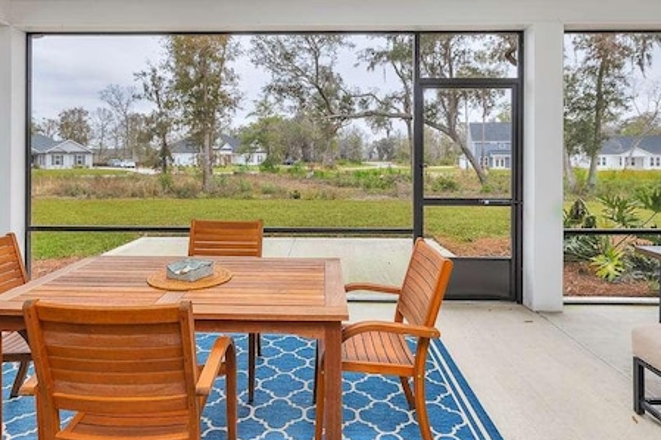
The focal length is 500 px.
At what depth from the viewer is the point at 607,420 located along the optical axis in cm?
266

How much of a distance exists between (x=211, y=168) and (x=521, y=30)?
3.08 metres

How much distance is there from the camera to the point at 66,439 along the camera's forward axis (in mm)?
1546

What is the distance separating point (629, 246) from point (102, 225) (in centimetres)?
490

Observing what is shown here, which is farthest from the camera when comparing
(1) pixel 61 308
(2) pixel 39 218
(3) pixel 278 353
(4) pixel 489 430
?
(2) pixel 39 218

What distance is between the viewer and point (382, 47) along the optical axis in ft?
15.3

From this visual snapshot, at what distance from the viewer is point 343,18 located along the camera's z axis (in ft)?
14.1

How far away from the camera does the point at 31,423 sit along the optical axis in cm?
237

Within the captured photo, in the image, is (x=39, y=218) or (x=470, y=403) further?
(x=39, y=218)

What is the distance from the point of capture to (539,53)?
4.44m

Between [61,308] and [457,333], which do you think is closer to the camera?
[61,308]

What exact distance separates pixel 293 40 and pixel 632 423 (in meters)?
3.79

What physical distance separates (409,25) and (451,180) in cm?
143

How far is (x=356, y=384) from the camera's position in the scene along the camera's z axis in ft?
9.70

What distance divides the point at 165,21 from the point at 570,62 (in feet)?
11.9

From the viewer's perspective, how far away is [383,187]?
4757mm

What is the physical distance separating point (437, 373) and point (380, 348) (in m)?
0.94

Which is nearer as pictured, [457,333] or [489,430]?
[489,430]

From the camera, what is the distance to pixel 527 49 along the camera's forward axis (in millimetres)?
4557

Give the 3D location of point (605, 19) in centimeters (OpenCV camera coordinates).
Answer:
(234, -171, 445)

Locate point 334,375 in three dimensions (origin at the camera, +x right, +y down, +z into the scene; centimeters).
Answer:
(1, 60, 194)

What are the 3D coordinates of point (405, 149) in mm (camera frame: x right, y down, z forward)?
(690, -662, 4730)

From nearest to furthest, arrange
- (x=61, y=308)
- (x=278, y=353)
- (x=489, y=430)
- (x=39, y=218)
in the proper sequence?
(x=61, y=308) → (x=489, y=430) → (x=278, y=353) → (x=39, y=218)
